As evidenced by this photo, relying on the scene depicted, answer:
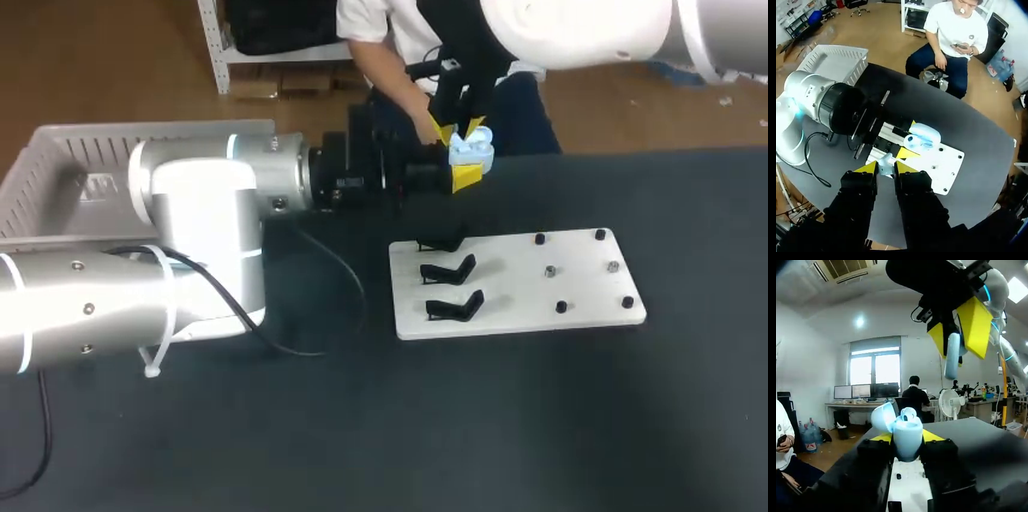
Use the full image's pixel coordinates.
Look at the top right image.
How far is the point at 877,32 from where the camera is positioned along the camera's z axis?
4.489ft

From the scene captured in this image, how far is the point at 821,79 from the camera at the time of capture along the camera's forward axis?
0.162 metres

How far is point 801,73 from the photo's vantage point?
0.155m

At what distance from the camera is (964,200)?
1.026 ft

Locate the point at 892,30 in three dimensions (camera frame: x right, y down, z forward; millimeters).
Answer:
(-113, -1636, 1386)

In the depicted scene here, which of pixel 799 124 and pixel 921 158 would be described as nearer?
pixel 799 124

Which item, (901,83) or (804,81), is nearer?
(804,81)

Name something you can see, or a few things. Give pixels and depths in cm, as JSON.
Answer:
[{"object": "earbud", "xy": [884, 167], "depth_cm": 9.8}, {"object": "open case", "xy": [922, 137], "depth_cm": 16.2}]

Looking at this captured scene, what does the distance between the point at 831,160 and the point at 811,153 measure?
0.104m

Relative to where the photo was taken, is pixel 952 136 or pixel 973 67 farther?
pixel 973 67

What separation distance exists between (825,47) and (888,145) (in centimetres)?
54.4

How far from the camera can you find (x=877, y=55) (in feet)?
4.172

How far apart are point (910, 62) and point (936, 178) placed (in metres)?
0.781

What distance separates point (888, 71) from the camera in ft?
1.273

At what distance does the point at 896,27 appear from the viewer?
1.414 metres

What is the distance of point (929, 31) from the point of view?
0.650 m

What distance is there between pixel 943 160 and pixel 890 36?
185.7 cm

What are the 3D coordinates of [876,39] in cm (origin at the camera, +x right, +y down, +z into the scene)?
(-36.3, -137.9, 133.2)
